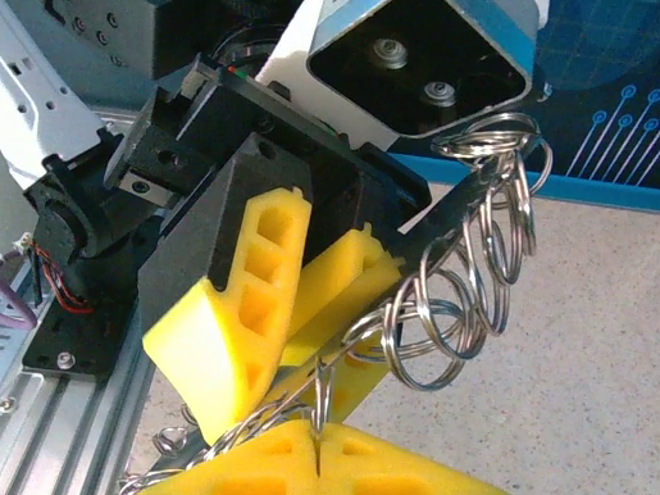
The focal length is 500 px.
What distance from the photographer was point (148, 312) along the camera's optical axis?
13.5 centimetres

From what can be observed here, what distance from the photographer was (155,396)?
1.289 feet

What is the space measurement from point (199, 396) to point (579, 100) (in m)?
0.708

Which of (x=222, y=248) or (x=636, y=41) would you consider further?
(x=636, y=41)

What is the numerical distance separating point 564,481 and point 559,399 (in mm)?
78

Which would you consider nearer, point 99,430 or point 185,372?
point 185,372

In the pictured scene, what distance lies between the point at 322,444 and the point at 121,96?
70.3 centimetres

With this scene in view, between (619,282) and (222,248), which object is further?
(619,282)

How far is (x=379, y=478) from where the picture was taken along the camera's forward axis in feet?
0.231

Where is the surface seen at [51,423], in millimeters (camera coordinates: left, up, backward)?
(209, -133, -364)

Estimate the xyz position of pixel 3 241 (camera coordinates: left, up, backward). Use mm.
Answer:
(330, 6, -491)

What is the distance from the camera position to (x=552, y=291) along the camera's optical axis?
557mm

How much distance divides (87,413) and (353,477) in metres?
0.372

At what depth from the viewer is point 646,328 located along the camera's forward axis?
21.21 inches

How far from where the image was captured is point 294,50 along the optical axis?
0.475ft

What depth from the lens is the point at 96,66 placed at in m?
0.647

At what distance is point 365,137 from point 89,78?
0.623 metres

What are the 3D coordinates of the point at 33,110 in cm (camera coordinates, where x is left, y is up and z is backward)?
(20.1, 9.2, -33.2)

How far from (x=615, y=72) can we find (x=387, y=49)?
668mm

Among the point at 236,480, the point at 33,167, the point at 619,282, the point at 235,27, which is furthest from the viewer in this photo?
the point at 619,282

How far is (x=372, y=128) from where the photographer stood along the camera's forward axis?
16.3 centimetres

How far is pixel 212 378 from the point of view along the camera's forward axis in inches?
4.58

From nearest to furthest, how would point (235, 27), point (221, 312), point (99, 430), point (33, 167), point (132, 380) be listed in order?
point (221, 312)
point (235, 27)
point (33, 167)
point (99, 430)
point (132, 380)
